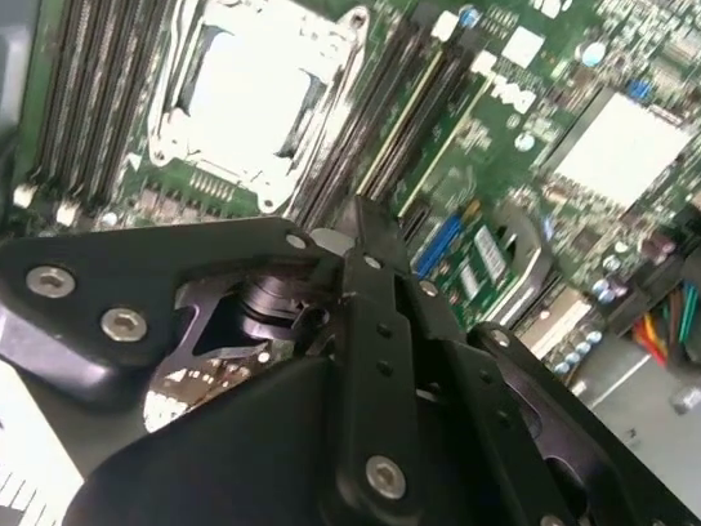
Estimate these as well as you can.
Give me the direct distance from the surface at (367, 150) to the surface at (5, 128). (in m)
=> 0.167 metres
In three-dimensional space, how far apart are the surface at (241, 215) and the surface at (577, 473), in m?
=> 0.196 metres
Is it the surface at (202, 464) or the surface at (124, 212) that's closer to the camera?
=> the surface at (202, 464)
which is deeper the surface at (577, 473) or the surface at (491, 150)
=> the surface at (491, 150)
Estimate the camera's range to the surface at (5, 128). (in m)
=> 0.226 metres
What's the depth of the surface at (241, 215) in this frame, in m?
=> 0.257 metres
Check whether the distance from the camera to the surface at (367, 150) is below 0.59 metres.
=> yes
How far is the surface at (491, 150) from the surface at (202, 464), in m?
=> 0.210 metres
